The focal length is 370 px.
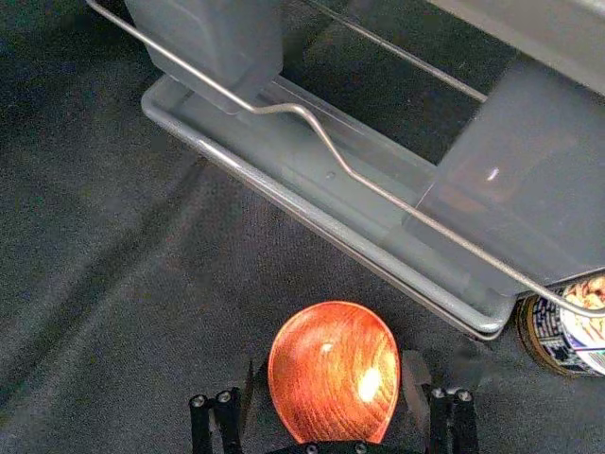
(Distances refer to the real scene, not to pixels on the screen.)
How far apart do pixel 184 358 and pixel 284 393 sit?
5.6cm

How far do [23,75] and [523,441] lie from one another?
0.37 meters

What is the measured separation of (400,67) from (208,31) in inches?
6.72

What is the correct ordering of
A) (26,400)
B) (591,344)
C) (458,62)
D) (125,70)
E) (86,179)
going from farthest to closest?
(458,62), (125,70), (86,179), (26,400), (591,344)

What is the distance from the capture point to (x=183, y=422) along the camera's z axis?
182mm

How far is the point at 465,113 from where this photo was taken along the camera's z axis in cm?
25.6

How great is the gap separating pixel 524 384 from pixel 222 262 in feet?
0.57

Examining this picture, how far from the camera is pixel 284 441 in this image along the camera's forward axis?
181 millimetres

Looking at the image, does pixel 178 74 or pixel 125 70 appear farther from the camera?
pixel 125 70

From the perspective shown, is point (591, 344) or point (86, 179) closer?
point (591, 344)

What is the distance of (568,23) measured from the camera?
0.06m

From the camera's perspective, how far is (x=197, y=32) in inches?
5.74

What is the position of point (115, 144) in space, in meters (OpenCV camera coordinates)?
(-0.117, -0.053, 0.233)

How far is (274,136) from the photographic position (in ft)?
0.74

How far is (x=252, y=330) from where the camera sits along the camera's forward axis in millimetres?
198

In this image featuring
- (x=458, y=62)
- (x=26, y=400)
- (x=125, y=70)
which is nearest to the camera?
(x=26, y=400)

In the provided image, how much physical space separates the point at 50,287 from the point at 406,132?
233 millimetres

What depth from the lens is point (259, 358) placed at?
0.634ft

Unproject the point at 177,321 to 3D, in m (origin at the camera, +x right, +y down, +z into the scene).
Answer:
(-0.067, 0.050, 0.198)

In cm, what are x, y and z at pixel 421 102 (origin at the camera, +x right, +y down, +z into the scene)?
(8.3, -8.7, 25.7)

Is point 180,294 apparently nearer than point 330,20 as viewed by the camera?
Yes

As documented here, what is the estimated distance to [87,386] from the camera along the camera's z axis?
0.610ft

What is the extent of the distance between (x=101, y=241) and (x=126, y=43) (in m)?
0.15
